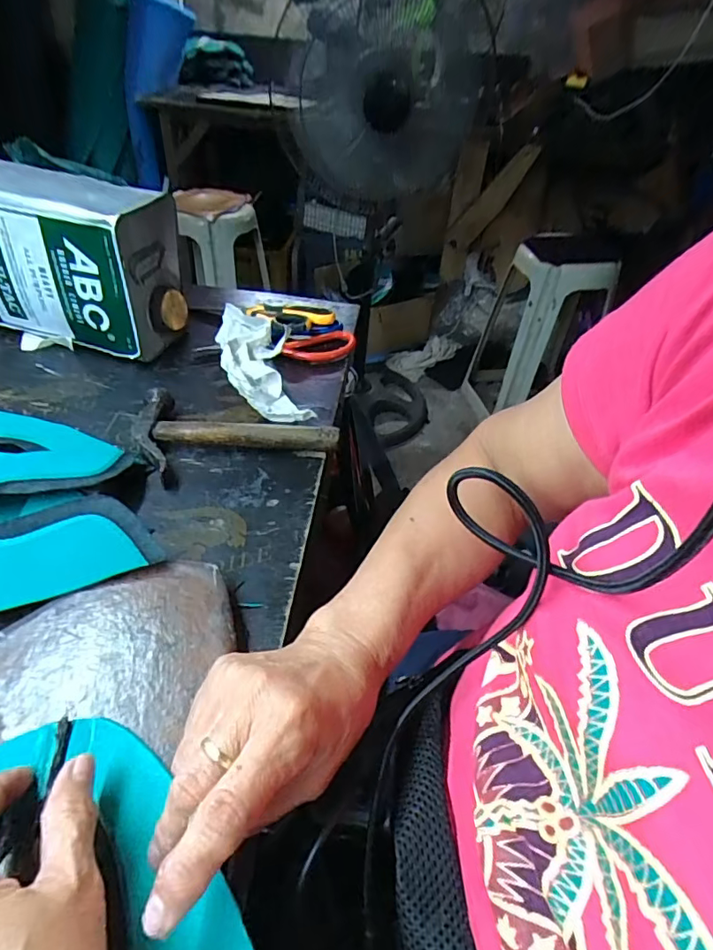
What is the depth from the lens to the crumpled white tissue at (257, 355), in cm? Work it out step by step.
Opposite edges: (231, 304), (276, 423)
True size across the line of sight: about 13.7 cm
Size in the image = sqrt((276 - 231)^2 + (423 - 304)^2) = 127 px
Focal length: about 520 px
Distance = focal length * true size / size in the image = 520 * 13.7 / 127 = 56.1 cm
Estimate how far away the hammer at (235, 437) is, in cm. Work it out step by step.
Opposite edges: (143, 406), (336, 449)
True size across the line of sight: about 18.3 cm
Size in the image = sqrt((336 - 143)^2 + (449 - 406)^2) = 198 px
Distance = focal length * true size / size in the image = 520 * 18.3 / 198 = 48.1 cm
